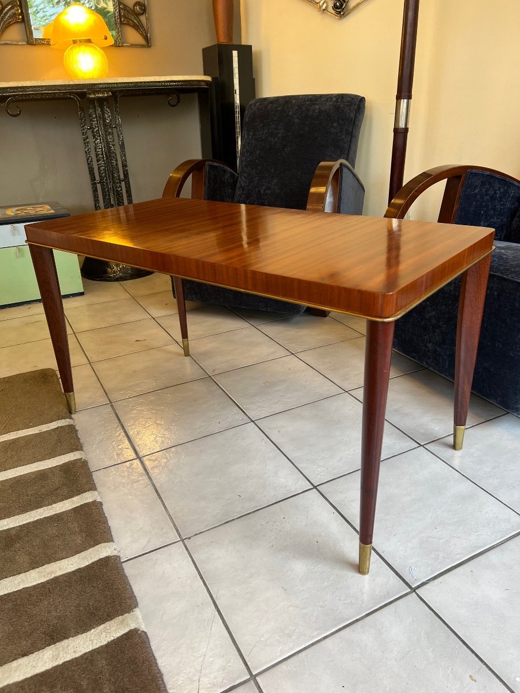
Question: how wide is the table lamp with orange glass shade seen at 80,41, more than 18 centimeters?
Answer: Yes

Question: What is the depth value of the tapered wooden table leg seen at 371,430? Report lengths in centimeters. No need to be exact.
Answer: Approx. 149 centimeters

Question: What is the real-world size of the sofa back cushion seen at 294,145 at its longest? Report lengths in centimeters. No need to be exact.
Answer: Approx. 65 centimeters

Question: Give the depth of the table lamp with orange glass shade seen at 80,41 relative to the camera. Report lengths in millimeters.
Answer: Approx. 3248 millimeters

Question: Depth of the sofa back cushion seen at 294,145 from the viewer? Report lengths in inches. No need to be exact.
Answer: Approx. 113 inches

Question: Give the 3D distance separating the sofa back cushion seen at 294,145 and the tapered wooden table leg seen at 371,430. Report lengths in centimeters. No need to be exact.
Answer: Approx. 170 centimeters

